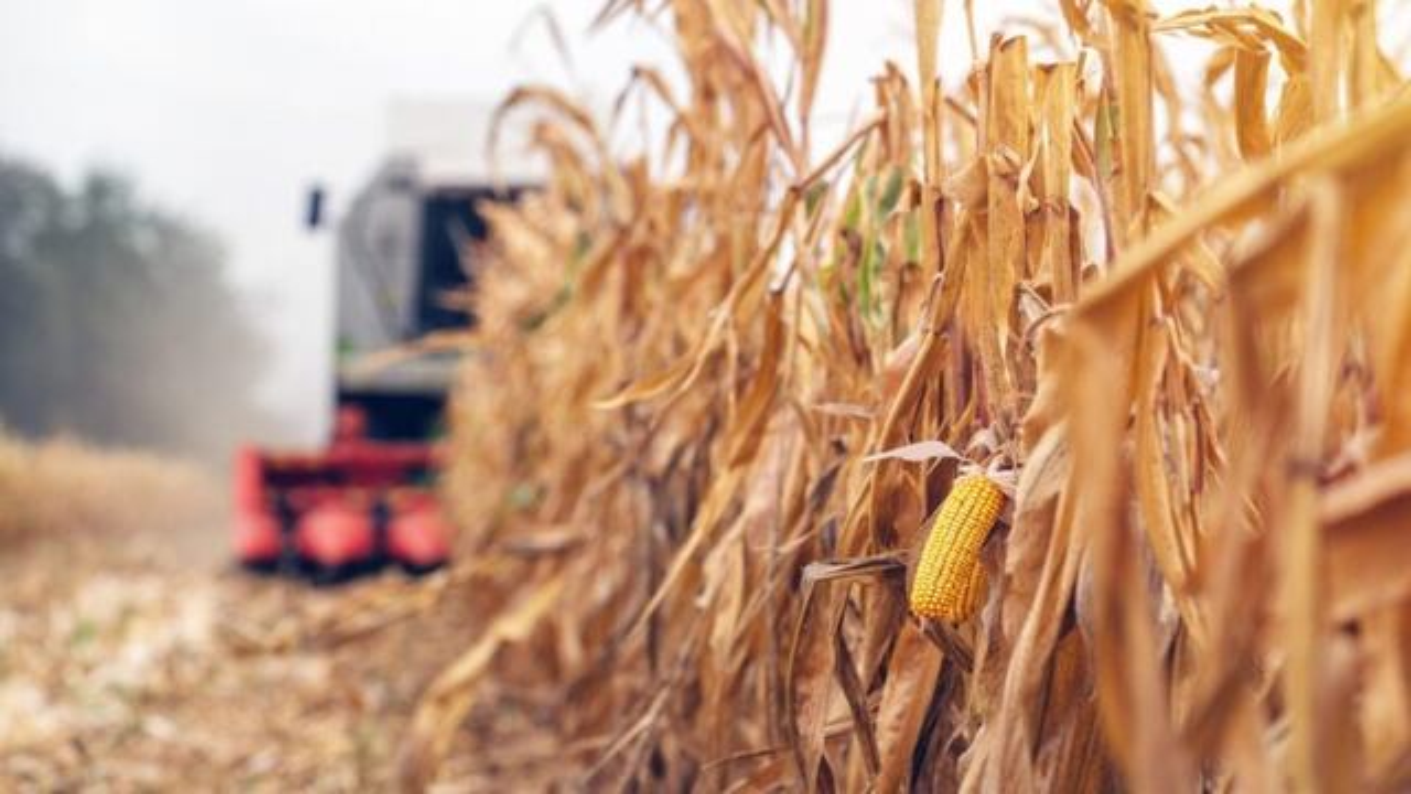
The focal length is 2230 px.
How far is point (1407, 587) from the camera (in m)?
2.239
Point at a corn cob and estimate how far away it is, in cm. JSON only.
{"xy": [957, 552], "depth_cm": 255.6}
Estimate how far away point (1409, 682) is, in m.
2.262
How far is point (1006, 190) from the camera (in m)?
2.645
